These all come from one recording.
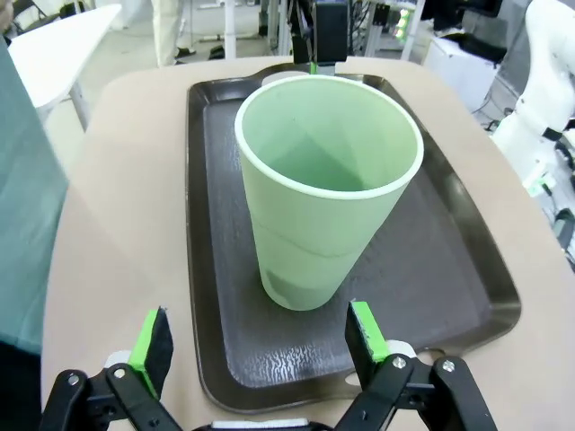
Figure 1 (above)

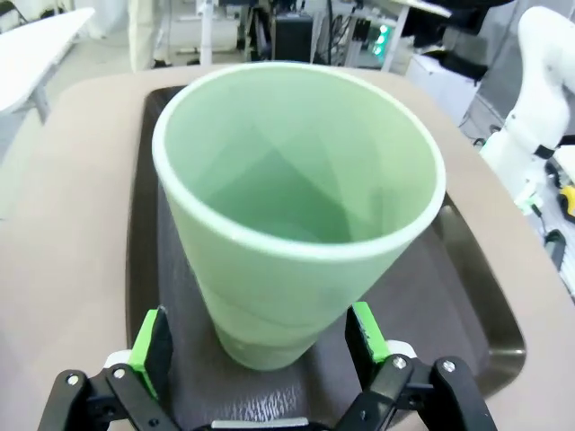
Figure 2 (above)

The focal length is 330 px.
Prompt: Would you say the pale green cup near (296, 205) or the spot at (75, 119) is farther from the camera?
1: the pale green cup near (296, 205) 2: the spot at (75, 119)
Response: 2

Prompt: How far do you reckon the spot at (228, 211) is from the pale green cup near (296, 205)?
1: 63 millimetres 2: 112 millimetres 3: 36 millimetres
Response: 3

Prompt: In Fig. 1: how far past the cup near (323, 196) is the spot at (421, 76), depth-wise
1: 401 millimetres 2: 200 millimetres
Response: 1

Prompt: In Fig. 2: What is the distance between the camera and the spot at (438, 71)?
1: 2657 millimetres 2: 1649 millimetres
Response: 2

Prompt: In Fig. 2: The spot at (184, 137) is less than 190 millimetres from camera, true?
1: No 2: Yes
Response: 2

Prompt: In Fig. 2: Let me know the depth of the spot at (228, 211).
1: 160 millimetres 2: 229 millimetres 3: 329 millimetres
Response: 1

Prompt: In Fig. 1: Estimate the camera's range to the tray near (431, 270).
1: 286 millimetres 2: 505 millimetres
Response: 1

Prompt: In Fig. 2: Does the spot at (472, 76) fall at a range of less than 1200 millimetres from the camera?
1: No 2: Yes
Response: 1

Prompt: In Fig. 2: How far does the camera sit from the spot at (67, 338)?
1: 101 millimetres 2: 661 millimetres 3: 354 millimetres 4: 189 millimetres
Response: 4

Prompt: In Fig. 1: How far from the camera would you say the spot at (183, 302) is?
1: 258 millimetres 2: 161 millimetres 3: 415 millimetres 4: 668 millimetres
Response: 1

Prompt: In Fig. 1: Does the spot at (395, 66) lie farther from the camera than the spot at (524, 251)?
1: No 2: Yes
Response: 2

